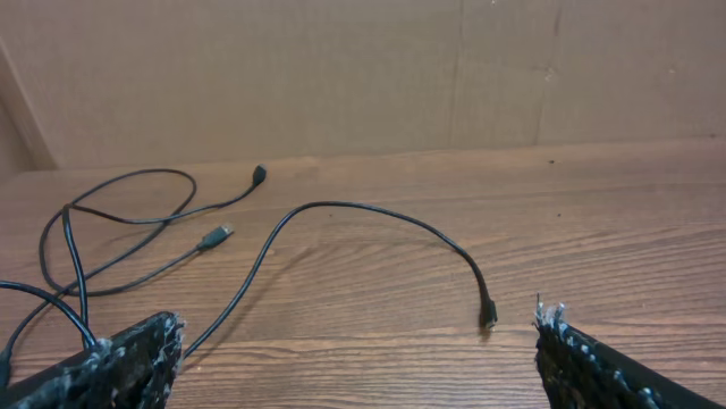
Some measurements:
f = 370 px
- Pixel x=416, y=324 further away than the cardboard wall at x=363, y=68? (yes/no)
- No.
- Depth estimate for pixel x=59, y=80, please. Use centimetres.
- About 55.9cm from the camera.
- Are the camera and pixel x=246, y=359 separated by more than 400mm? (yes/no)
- No.
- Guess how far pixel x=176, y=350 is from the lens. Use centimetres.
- Maybe 9.5cm.
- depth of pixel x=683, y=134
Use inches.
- Close to 24.7in.
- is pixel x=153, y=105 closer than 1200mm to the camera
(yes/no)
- Yes.
